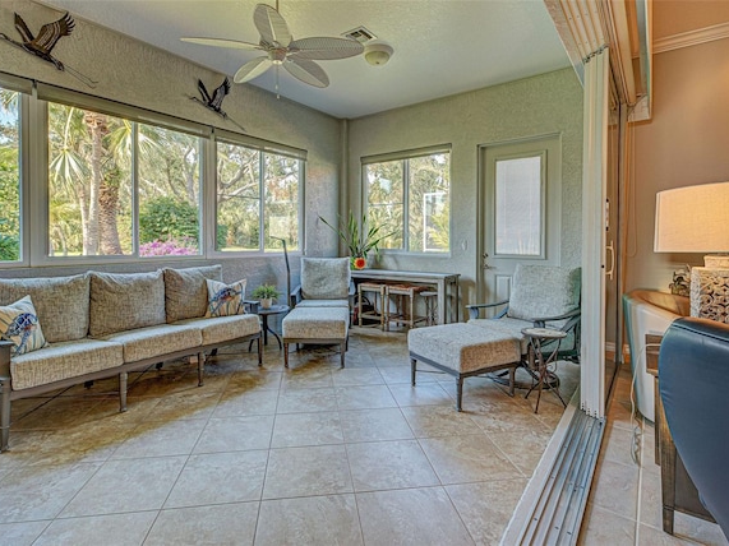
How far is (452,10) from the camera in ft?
9.68

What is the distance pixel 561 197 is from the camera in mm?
4134

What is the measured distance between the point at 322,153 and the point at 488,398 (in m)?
3.95

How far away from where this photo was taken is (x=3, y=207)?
2626 mm

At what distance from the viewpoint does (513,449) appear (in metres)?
2.10

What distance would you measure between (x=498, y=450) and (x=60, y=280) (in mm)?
3162

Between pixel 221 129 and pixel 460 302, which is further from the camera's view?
pixel 460 302

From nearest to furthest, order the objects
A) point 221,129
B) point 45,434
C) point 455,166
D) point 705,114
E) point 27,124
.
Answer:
1. point 45,434
2. point 27,124
3. point 705,114
4. point 221,129
5. point 455,166

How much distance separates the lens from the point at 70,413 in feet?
8.05

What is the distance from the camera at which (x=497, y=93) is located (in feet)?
14.6

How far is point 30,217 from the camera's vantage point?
8.93 feet

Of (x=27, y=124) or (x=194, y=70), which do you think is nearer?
(x=27, y=124)

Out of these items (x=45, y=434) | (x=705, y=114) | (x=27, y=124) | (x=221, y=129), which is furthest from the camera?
(x=221, y=129)

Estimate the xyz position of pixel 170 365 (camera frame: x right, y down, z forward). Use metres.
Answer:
(-1.84, 0.87, 3.50)

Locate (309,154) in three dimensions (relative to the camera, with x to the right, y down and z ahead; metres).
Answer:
(-0.76, -1.62, 5.15)

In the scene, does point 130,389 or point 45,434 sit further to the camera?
point 130,389

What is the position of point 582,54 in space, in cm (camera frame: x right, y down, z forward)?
(131, -132, 233)

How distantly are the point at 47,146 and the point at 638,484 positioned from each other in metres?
4.32

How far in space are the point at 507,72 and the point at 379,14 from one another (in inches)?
70.3

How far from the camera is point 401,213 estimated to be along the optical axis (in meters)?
5.34

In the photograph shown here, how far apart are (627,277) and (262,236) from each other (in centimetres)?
388

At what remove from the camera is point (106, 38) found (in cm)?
308

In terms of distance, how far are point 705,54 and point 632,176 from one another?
105 cm
